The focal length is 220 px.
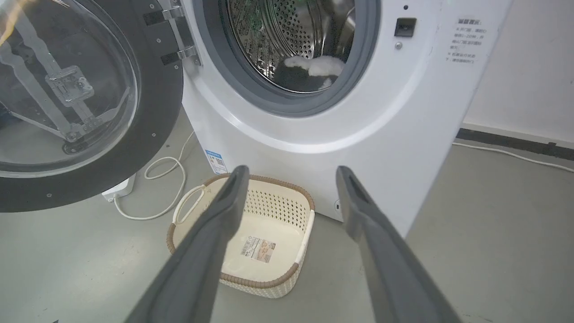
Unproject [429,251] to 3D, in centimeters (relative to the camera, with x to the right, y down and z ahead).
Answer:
(35.7, 22.6, 52.7)

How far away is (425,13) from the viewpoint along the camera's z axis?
25.0 cm

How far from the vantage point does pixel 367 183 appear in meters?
0.442

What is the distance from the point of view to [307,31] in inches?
27.68

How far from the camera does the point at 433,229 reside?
56.7 cm

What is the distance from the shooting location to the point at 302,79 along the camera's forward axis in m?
0.543

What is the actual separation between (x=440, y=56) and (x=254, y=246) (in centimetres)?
55.0

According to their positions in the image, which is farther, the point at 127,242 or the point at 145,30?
the point at 127,242

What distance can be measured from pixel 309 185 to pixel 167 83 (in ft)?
1.264

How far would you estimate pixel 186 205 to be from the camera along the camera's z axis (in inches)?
20.80

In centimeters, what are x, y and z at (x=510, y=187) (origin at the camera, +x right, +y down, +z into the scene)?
(67.8, 8.3, 62.4)

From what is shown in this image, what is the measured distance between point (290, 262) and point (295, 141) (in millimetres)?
296

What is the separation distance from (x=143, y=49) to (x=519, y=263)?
0.921 meters

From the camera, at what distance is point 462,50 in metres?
0.240

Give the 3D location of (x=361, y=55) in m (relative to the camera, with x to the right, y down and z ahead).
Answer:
(0.112, -0.152, 0.317)

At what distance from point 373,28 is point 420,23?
0.056 metres

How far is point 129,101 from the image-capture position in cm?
39.9

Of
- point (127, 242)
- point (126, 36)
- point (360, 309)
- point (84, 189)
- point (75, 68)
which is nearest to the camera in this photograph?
point (75, 68)

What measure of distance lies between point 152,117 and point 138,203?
465 mm

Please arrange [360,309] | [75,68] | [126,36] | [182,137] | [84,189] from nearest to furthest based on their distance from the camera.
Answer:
1. [75,68]
2. [126,36]
3. [84,189]
4. [360,309]
5. [182,137]

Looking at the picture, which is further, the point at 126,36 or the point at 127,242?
the point at 127,242

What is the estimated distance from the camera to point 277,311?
47.4 centimetres

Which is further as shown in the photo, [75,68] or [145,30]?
[145,30]
